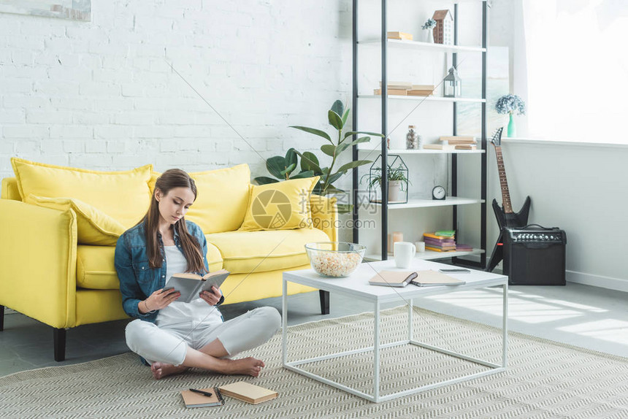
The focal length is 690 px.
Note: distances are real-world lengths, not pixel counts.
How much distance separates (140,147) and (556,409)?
8.52 feet

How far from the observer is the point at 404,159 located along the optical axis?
4965 mm

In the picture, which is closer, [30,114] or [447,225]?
[30,114]

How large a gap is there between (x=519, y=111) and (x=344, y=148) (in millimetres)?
1441

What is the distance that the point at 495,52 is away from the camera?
4.99 m

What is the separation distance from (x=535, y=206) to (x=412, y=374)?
2.45 m

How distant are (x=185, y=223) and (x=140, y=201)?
712 millimetres

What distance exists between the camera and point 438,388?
2457mm

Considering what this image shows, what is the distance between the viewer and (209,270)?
3055 mm

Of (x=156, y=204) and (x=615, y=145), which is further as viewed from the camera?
(x=615, y=145)

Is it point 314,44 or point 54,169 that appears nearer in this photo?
point 54,169

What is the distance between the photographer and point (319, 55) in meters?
4.55

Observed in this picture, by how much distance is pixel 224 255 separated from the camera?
3.13 meters

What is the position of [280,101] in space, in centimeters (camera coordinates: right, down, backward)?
(-22, -69, -440)

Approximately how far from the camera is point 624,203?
412 cm

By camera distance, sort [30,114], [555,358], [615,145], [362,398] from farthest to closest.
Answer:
1. [615,145]
2. [30,114]
3. [555,358]
4. [362,398]

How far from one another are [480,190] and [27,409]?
11.8 ft

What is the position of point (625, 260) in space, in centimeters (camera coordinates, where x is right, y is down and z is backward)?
(188, 31, -414)

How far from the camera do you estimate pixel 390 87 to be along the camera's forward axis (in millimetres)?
4410

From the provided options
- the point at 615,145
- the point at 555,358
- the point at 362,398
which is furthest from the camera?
the point at 615,145

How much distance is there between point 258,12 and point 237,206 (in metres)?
1.33

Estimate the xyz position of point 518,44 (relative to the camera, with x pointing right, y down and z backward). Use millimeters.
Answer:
(1475, -1190, -4969)

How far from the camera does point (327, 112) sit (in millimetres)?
4605
